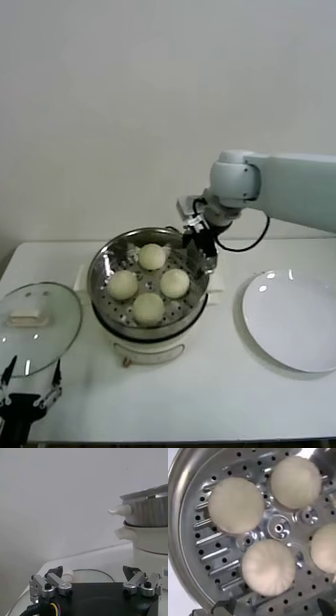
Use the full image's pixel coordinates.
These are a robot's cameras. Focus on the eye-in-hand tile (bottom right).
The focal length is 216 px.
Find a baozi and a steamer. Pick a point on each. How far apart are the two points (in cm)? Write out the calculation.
Baozi: at (267, 566), depth ≈ 26.8 cm
Steamer: at (180, 483), depth ≈ 25.2 cm
Offset in the image plane ≈ 14.2 cm
Depth offset = 26.8 - 25.2 = 1.6 cm
Distance = √(offset in the image plane² + depth offset²) = √(14.2² + 1.6²) = 14.3 cm
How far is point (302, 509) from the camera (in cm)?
33.4
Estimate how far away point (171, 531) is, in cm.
23.4
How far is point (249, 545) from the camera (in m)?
0.312
